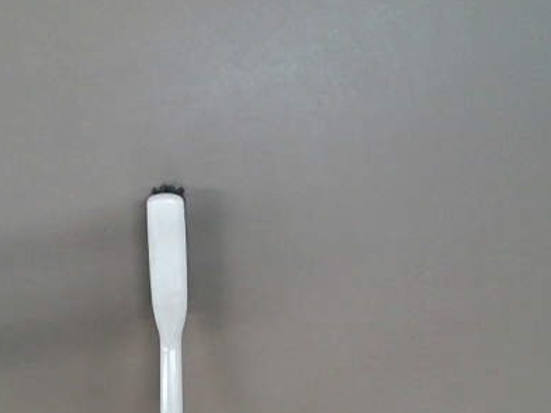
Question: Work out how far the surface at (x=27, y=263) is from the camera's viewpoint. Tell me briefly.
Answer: 58.6 centimetres, roughly.

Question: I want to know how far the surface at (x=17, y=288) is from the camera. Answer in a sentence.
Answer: I'd say 58.9 centimetres.

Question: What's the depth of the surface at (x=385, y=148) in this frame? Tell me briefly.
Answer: Depth: 60.9 centimetres.

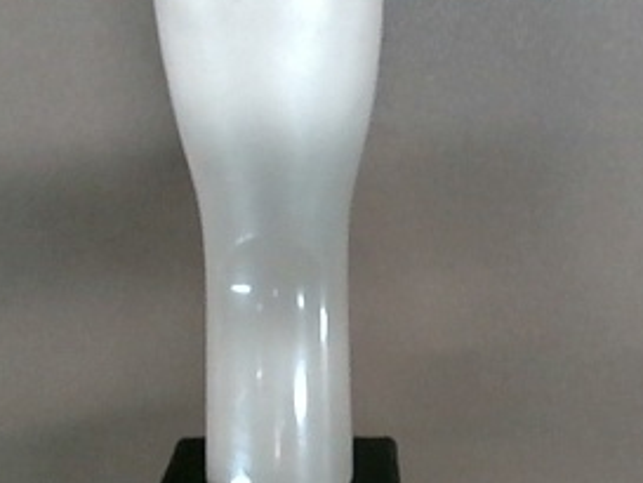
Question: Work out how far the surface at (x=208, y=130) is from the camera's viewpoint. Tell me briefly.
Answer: 14.6 centimetres, roughly.

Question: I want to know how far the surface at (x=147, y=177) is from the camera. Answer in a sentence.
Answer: I'd say 19.7 centimetres.

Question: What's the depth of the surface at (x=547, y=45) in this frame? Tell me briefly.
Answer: Depth: 18.5 centimetres.

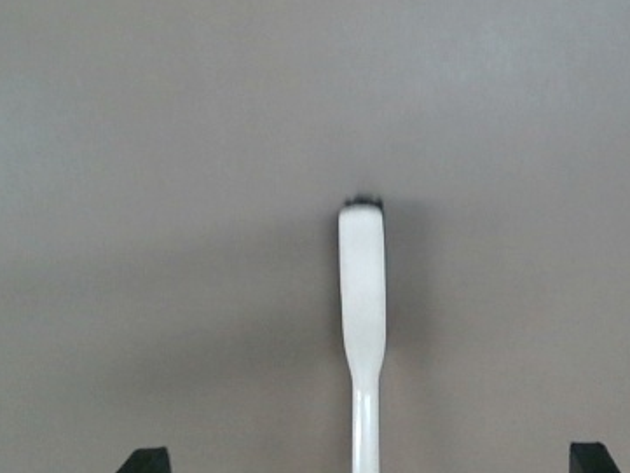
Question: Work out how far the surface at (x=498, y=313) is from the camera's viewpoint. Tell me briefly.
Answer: 62.3 centimetres, roughly.

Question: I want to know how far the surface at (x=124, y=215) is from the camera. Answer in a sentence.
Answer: I'd say 66.0 centimetres.

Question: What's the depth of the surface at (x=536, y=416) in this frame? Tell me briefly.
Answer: Depth: 63.6 centimetres.

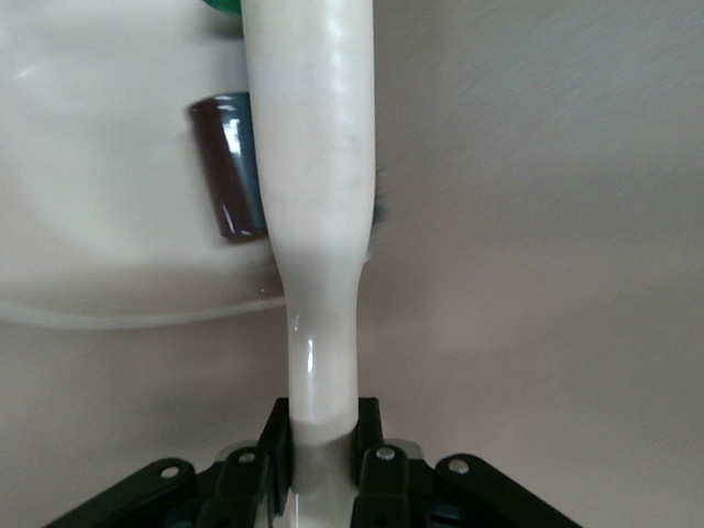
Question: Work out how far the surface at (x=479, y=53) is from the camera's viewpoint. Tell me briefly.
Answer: 17.1 centimetres, roughly.

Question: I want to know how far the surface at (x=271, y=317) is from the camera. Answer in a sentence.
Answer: I'd say 19.4 centimetres.

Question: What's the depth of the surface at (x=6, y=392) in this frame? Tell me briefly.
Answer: Depth: 21.3 centimetres.

